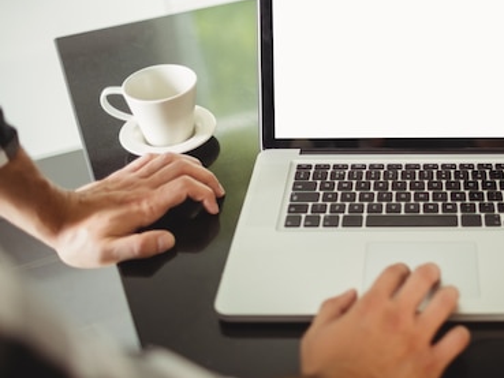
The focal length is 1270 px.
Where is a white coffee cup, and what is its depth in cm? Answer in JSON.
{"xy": [157, 103], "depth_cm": 133.5}
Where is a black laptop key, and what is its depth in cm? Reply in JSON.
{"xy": [411, 220], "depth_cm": 126.0}
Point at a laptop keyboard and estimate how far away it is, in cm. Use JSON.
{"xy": [421, 195], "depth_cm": 128.7}
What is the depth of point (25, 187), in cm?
130.4
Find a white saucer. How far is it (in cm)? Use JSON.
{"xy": [191, 143], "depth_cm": 138.2}
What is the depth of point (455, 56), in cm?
135.1
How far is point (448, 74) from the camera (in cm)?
134.9
